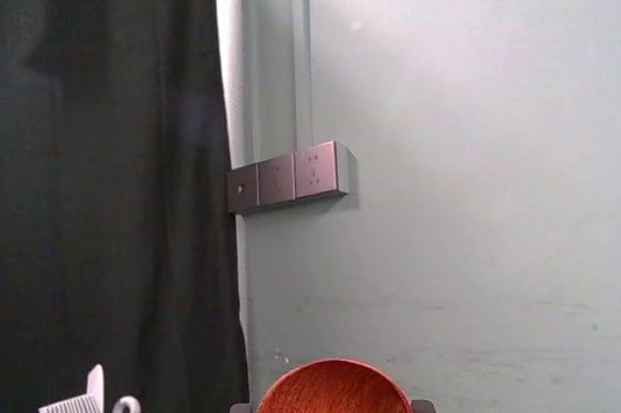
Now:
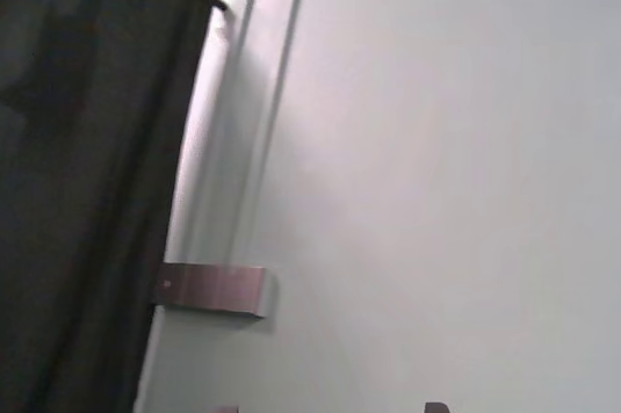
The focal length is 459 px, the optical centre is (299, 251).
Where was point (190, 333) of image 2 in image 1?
[275, 232]
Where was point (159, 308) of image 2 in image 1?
[238, 217]
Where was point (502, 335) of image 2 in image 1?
[620, 132]
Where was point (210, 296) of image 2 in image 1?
[287, 187]
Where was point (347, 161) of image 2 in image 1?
[399, 4]
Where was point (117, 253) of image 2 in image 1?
[185, 170]
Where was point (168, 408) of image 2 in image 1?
[272, 308]
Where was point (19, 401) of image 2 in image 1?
[134, 324]
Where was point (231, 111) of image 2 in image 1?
out of view
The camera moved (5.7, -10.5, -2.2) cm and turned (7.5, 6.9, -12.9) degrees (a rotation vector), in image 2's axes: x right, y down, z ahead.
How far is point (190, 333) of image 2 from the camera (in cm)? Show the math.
In image 1: (275, 232)
Lens distortion: small
With the camera's turn undone = (275, 232) rotated by (-7.5, -6.9, 12.9) degrees = (217, 281)
Disparity in y = 281 - 333 = -52 px
Pixels from centre = 281 - 251 = 30 px
Depth = (focal length × move down - pixels from centre × move ahead) / disparity = (459 × (-10.5) - 30 × (-2.2)) / (-52) = (-4819.5 - (-66)) / (-52) = -4753.5 / (-52) = 91.4 cm
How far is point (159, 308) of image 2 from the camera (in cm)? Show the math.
In image 1: (238, 217)
Lens distortion: small
With the camera's turn undone = (238, 217) rotated by (-7.5, -6.9, 12.9) degrees = (184, 257)
Disparity in y = 257 - 308 = -51 px
Pixels from centre = 257 - 251 = 6 px
Depth = (focal length × move down - pixels from centre × move ahead) / disparity = (459 × (-10.5) - 6 × (-2.2)) / (-51) = (-4819.5 - (-13.2)) / (-51) = -4806.3 / (-51) = 94.2 cm
